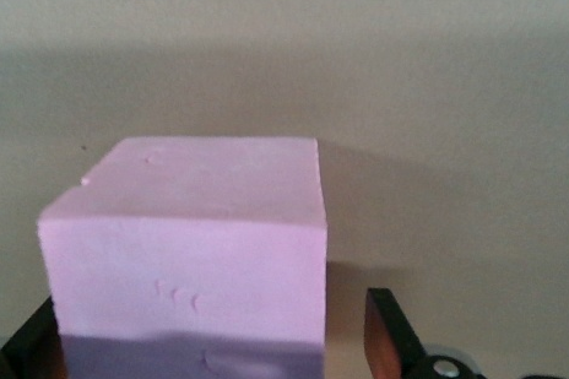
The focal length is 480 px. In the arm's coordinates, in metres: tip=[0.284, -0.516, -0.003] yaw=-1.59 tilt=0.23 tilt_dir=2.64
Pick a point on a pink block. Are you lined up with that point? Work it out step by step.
Pink block: at (191, 250)
Where the gripper would land: (229, 300)
Offset right in the picture ≈ 0.004 m
Offset up in the picture ≈ 0.055 m
Picture right, in the arm's axes = (cos(yaw), sin(yaw)) = (cos(-1.59), sin(-1.59)) = (-0.019, -1.000)
Picture up, in the arm's axes = (-sin(yaw), cos(yaw)) = (1.000, -0.019)
Move = offset right · picture right + offset up · picture up = 0.004 · (-0.019, -1.000) + 0.055 · (1.000, -0.019) = (0.055, -0.005) m
New position = tip + move = (0.284, -0.516) + (0.055, -0.005) = (0.339, -0.521) m
Distance to move = √(0.055² + (-0.005)²) = 0.055 m
Lined up (within 0.02 m)? 0.055 ≥ 0.02, so no
